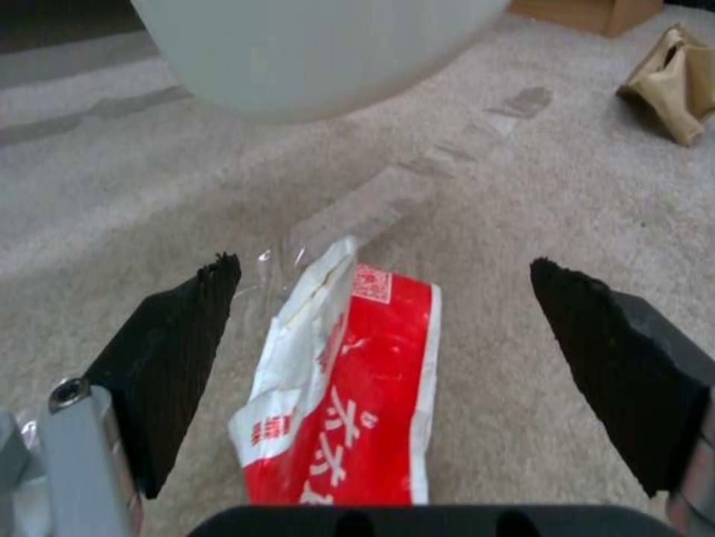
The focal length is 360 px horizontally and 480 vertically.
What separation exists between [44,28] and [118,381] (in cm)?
84.2

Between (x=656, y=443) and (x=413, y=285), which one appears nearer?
(x=656, y=443)

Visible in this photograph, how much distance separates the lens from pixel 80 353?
0.720 ft

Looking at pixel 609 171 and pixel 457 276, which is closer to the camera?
pixel 457 276

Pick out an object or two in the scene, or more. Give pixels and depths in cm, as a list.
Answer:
- red-and-white carton (357, 395): 18.5 cm

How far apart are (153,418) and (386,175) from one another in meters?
0.309

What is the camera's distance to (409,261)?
0.908 ft

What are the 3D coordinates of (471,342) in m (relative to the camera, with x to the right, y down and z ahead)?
(0.072, 0.034, 0.227)

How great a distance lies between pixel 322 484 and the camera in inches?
6.02

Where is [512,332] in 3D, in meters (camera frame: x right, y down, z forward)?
(0.100, 0.030, 0.233)

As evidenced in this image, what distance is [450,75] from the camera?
544 millimetres

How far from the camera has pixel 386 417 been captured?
0.180 meters

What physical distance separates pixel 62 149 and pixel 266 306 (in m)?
0.316

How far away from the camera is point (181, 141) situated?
40.3cm

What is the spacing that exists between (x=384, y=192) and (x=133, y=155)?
0.269 metres

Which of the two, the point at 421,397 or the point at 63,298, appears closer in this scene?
the point at 421,397

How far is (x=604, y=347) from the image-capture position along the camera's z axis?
9.2cm

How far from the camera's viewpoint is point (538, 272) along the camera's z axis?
4.70 inches
